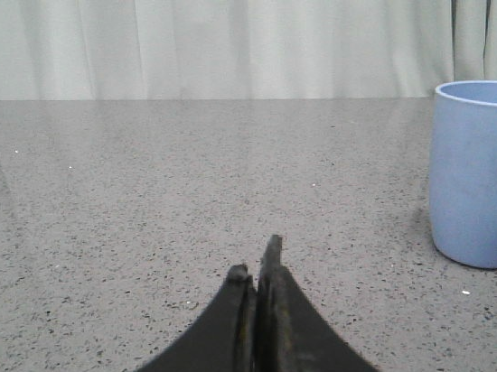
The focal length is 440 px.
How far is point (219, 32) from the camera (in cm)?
72.1
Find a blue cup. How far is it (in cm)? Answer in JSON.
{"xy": [490, 172], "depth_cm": 24.6}
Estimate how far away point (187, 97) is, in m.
0.767
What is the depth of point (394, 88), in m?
0.766
